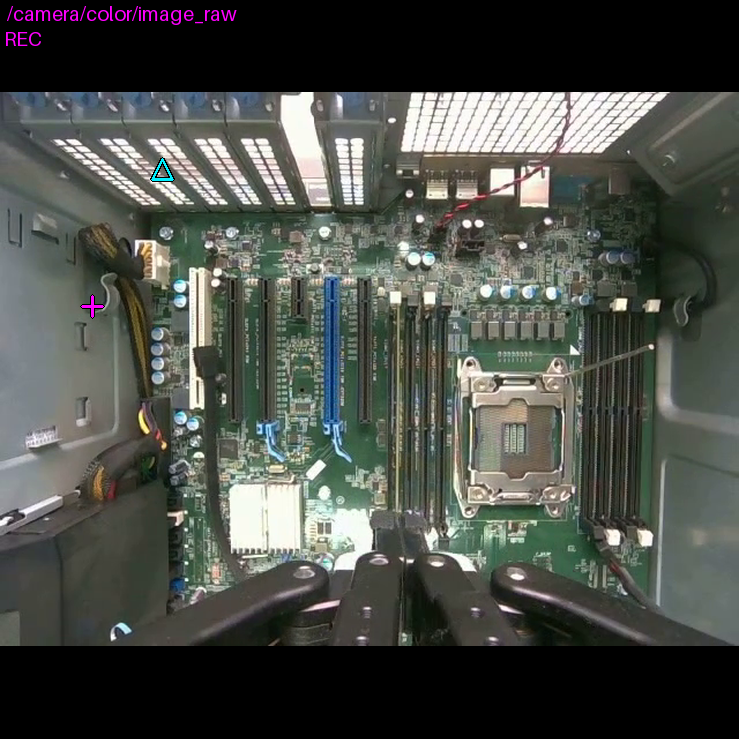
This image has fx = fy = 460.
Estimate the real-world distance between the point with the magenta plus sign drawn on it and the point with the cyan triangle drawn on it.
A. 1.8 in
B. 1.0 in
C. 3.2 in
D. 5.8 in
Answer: C
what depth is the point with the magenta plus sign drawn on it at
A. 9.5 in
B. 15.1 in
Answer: A
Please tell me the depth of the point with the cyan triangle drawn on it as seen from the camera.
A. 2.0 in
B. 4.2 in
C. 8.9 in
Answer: C
